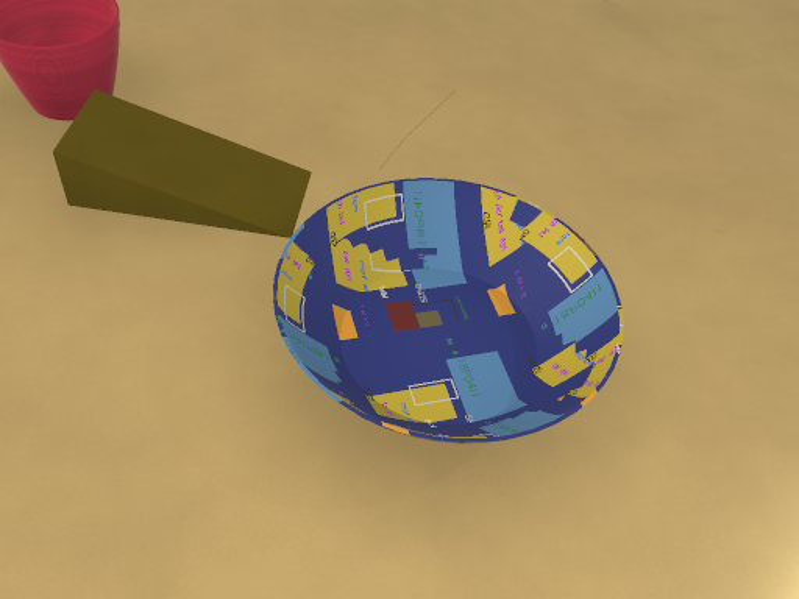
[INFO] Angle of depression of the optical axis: 48°
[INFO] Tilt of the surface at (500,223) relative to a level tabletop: 51°
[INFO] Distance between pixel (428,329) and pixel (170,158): 135 mm
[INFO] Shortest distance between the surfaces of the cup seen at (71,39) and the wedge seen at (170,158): 14 mm
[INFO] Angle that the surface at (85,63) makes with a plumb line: 11°
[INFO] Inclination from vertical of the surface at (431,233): 42°
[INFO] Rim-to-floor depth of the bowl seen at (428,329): 28 mm
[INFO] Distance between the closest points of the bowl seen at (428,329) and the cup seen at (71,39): 136 mm
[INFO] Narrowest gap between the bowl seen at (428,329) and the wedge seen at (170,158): 33 mm
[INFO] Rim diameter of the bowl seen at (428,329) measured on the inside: 121 mm
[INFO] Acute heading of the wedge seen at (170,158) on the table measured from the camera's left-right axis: 7°
